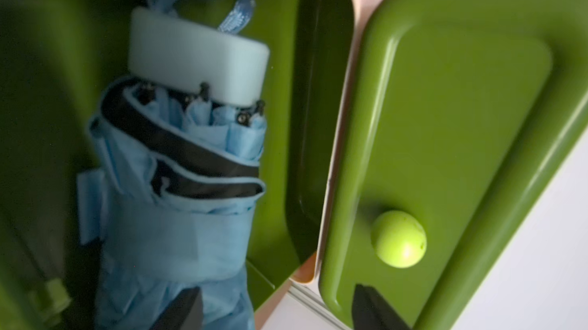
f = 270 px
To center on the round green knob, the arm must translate right.
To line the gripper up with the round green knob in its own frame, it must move 4 mm up.
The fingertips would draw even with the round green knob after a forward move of 30 mm.
